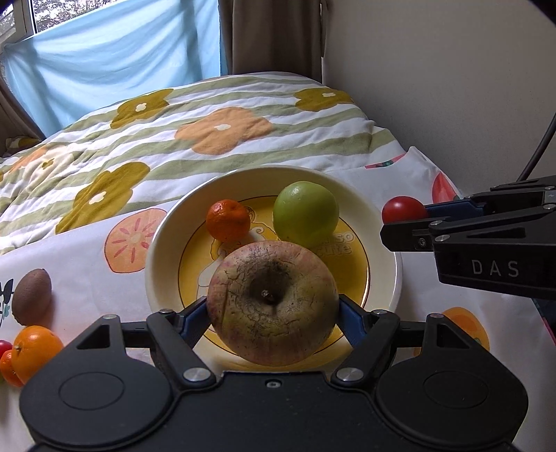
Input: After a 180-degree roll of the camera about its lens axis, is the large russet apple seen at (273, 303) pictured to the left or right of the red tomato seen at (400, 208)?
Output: right
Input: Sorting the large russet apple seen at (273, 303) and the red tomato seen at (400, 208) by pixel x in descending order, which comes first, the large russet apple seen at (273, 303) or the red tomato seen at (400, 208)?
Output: the red tomato
